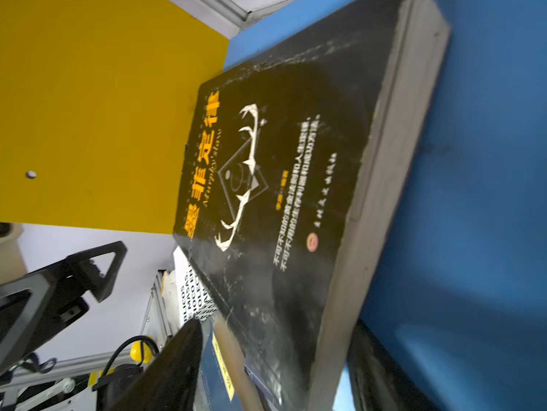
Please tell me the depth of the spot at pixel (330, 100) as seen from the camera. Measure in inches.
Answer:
3.3in
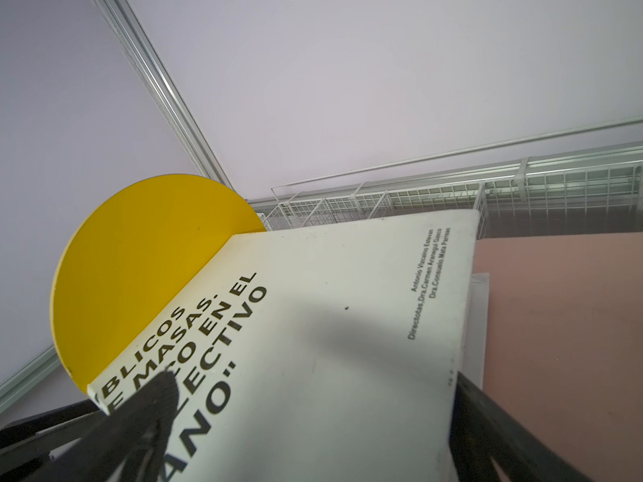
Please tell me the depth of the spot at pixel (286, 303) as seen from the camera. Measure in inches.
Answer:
6.1in
